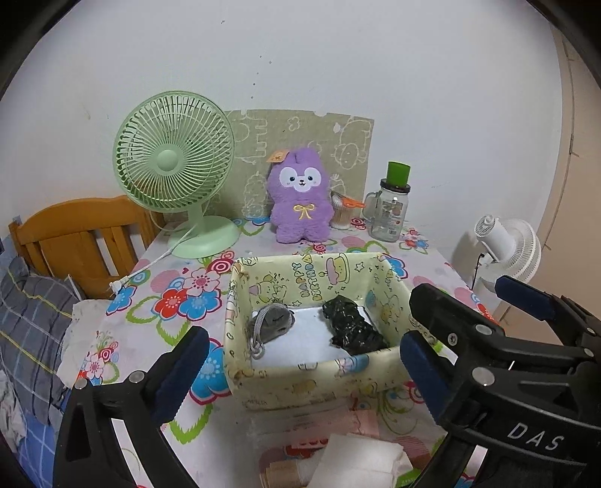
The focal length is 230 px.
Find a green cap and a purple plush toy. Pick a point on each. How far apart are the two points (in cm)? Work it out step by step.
Green cap: pixel (398, 174), depth ≈ 44.9 cm
Purple plush toy: pixel (301, 199), depth ≈ 46.8 cm
Offset across the image ≈ 22.1 cm
Depth offset = 46.8 - 44.9 = 1.9 cm
Distance = √(offset across the image² + depth offset²) = √(22.1² + 1.9²) = 22.2 cm
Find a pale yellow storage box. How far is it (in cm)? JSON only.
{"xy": [312, 379], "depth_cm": 16.2}
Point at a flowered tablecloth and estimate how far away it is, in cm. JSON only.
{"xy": [180, 300], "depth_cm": 33.8}
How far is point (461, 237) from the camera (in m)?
0.73
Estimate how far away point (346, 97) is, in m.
0.45
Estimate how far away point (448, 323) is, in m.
0.07
